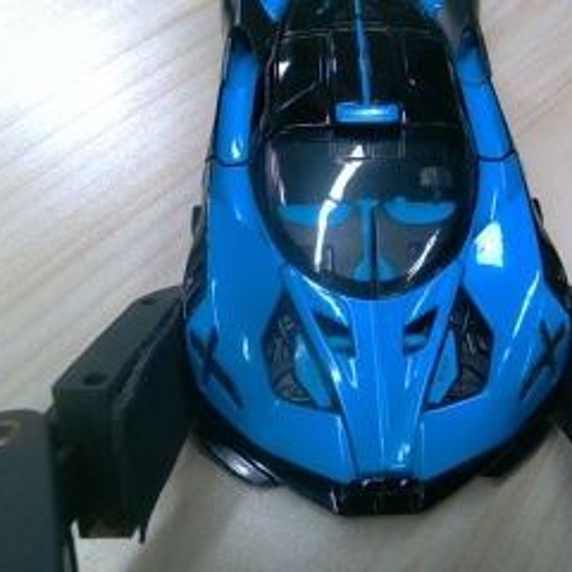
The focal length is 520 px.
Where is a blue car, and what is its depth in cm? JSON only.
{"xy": [377, 287], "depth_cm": 7.9}
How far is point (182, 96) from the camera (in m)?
0.149
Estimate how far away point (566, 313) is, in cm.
8.0
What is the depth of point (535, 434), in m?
0.085
